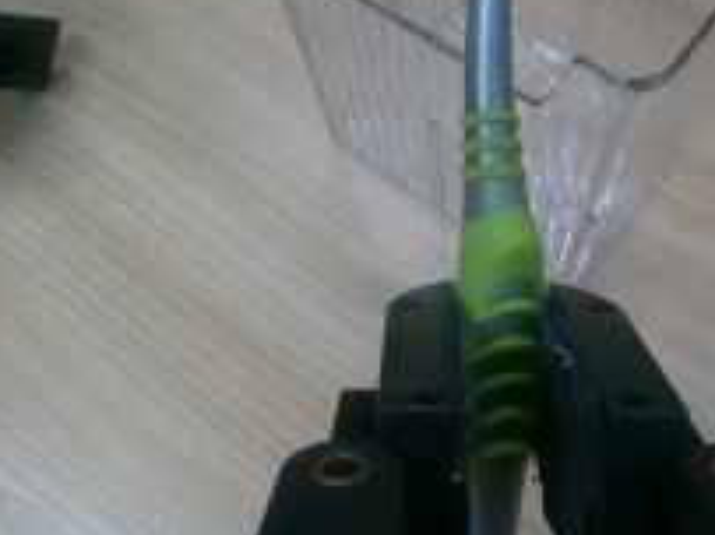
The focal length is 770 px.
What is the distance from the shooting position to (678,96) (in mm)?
155

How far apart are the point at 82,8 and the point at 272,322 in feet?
0.503

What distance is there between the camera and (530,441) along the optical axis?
94 mm

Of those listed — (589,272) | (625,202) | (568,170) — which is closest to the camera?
(568,170)

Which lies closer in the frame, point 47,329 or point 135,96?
point 47,329

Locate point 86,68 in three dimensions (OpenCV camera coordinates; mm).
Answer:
(-98, -72, 291)

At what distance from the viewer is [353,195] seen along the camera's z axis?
25.4cm

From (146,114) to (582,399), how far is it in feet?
0.766

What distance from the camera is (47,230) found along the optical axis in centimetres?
26.3

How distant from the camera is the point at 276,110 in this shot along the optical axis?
0.896ft

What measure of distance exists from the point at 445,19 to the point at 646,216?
4.03 inches

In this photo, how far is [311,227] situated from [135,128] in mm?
76

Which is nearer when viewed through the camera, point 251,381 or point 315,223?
point 251,381

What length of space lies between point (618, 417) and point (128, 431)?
0.186 metres

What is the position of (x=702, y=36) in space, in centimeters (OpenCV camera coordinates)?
(6.4, -4.3, 13.9)

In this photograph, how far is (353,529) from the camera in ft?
0.208

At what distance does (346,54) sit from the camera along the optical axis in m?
0.203

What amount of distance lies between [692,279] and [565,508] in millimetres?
167

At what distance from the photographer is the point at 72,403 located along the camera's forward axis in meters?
0.235

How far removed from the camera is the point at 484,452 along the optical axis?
0.309 ft

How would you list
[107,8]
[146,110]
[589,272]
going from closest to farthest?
[589,272] → [146,110] → [107,8]

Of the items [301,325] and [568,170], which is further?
[301,325]

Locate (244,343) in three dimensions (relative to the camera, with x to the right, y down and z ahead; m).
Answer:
(-0.034, 0.023, 0.236)
